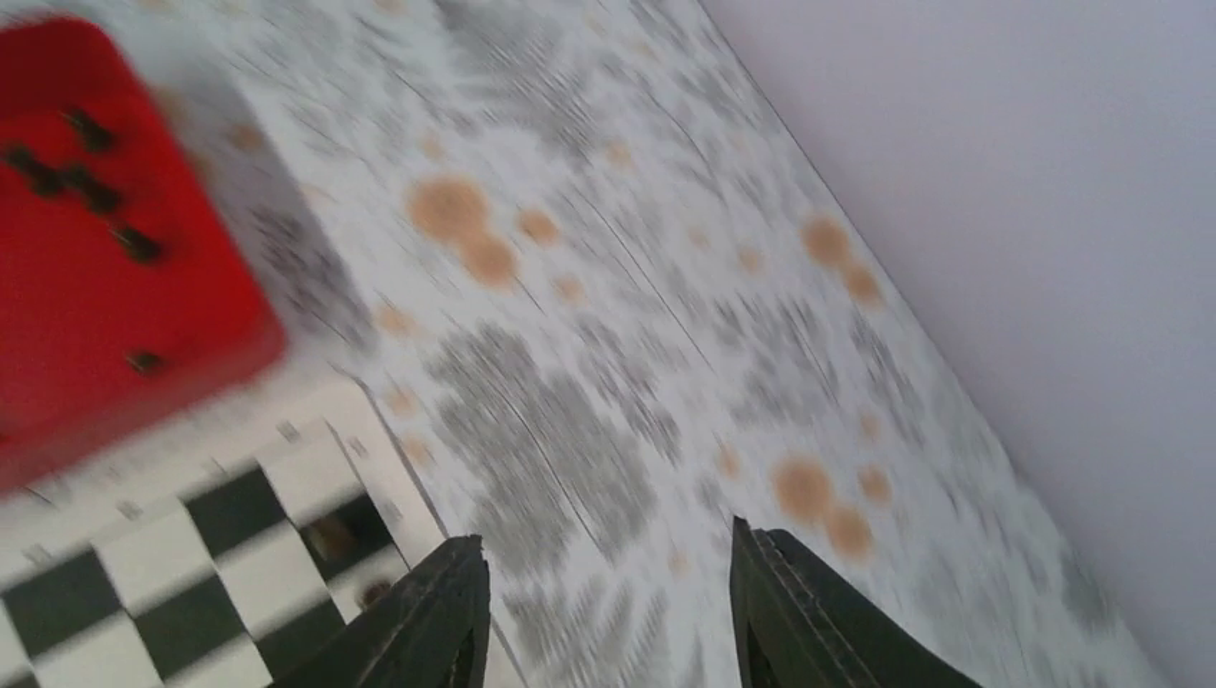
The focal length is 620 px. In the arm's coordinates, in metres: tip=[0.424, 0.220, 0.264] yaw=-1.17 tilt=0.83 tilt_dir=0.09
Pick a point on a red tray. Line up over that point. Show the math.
Red tray: at (99, 308)
Spot straight below the gripper: (477, 563)
Gap right in the picture ≈ -0.197 m
Gap up in the picture ≈ 0.119 m
Picture right, in the arm's axes = (cos(yaw), sin(yaw)) = (cos(-1.17), sin(-1.17)) = (0.390, -0.921)
Picture up, in the arm's axes = (-sin(yaw), cos(yaw)) = (0.921, 0.390)
Move = gap right · picture right + gap up · picture up = -0.197 · (0.390, -0.921) + 0.119 · (0.921, 0.390) = (0.033, 0.228) m
Goal = tip + move = (0.424, 0.220) + (0.033, 0.228) = (0.457, 0.448) m
Length of the move = √(0.033² + 0.228²) = 0.230 m
Lined up to begin with (within 0.02 m)? 0.230 ≥ 0.02, so no
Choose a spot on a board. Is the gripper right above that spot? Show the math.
Board: at (184, 581)
Spot straight below the gripper: (477, 563)
Gap right in the picture ≈ -0.135 m
Gap up in the picture ≈ -0.009 m
Picture right, in the arm's axes = (cos(yaw), sin(yaw)) = (cos(-1.17), sin(-1.17)) = (0.390, -0.921)
Picture up, in the arm's axes = (-sin(yaw), cos(yaw)) = (0.921, 0.390)
Move = gap right · picture right + gap up · picture up = -0.135 · (0.390, -0.921) + (-0.009) · (0.921, 0.390) = (-0.061, 0.121) m
Goal = tip + move = (0.424, 0.220) + (-0.061, 0.121) = (0.363, 0.341) m
Length of the move = √((-0.061)² + 0.121²) = 0.136 m
Lined up (within 0.02 m)? 0.136 ≥ 0.02, so no
